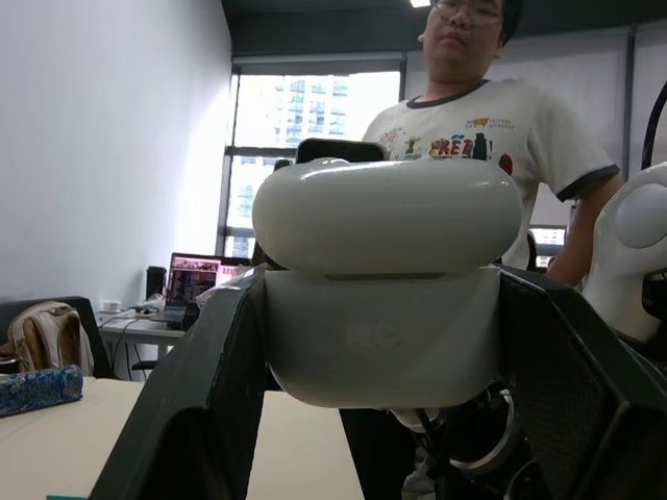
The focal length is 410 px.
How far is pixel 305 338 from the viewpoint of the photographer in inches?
3.59

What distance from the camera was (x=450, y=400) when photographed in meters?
0.088

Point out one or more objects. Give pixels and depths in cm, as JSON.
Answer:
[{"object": "case", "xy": [386, 281], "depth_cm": 8.9}]

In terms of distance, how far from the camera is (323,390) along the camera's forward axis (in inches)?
3.54

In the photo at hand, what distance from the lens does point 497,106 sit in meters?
0.838

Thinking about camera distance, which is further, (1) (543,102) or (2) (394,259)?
(1) (543,102)

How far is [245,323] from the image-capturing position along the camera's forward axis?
79 millimetres

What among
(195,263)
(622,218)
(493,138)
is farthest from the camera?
(195,263)

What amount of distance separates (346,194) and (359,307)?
26 millimetres

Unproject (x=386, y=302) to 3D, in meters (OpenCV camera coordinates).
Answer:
(0.012, 0.011, 0.089)

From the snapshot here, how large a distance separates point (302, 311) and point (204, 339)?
27 millimetres

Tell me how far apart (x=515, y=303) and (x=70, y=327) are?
121.1cm

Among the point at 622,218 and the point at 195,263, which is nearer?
the point at 622,218

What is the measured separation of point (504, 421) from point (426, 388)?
199 mm

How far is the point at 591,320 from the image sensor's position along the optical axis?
6.8cm

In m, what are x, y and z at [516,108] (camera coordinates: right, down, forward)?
(0.382, -0.294, 0.830)

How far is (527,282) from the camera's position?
0.082m

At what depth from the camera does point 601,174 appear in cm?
79.0
